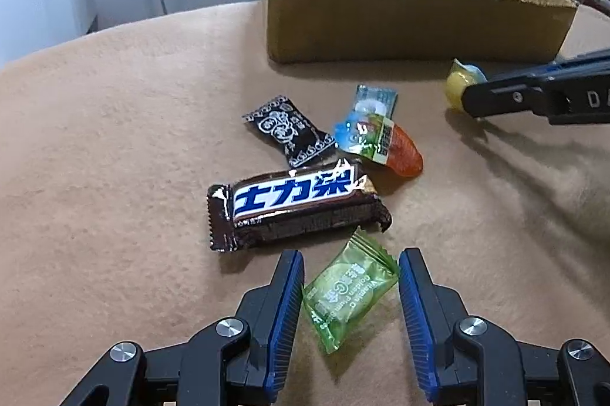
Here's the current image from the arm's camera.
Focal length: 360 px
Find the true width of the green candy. Approx. 2.1 centimeters.
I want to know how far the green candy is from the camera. Approx. 11.6 centimeters.
